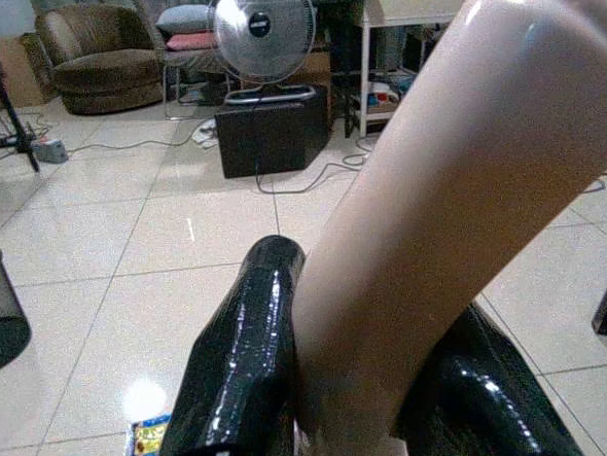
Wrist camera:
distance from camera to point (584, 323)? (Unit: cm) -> Approx. 101.1 centimetres.
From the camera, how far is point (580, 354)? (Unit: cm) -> Approx. 94.0 centimetres.
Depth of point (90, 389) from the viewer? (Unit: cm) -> Approx. 93.1 centimetres.
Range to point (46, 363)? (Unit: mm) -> Approx. 1001 millimetres.
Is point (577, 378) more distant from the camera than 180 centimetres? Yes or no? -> No.
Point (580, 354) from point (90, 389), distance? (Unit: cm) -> Approx. 109.4 centimetres.
